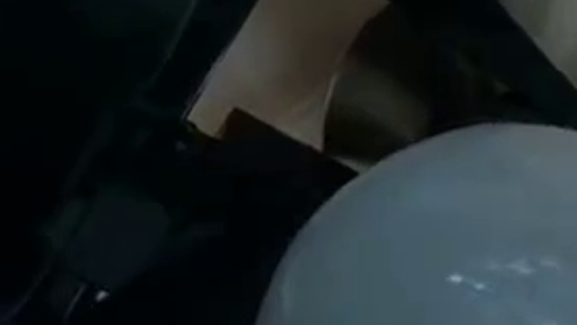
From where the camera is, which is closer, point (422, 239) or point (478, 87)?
point (422, 239)

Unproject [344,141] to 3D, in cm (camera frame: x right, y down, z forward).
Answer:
(1.4, -0.5, 17.0)

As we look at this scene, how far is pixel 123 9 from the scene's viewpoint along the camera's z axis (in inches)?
2.74

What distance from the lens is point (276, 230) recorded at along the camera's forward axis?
8.6 centimetres

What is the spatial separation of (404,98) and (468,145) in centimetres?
10.0

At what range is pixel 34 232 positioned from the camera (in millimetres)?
81

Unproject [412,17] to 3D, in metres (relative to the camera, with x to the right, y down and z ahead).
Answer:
(0.025, -0.029, 0.131)

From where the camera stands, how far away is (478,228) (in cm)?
6.4

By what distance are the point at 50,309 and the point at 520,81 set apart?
102mm

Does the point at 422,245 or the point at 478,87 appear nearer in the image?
the point at 422,245

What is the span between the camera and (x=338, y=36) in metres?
0.20

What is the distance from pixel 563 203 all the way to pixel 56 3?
5.3 centimetres

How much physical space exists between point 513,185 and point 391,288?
1.6 centimetres

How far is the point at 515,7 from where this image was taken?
0.18m

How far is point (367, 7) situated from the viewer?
195 mm

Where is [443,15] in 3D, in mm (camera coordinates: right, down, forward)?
(30, -29, 128)

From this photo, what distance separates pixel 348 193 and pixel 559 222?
2.3 cm

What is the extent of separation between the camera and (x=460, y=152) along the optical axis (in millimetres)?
71

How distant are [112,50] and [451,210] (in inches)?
1.47

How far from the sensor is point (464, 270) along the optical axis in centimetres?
6.4
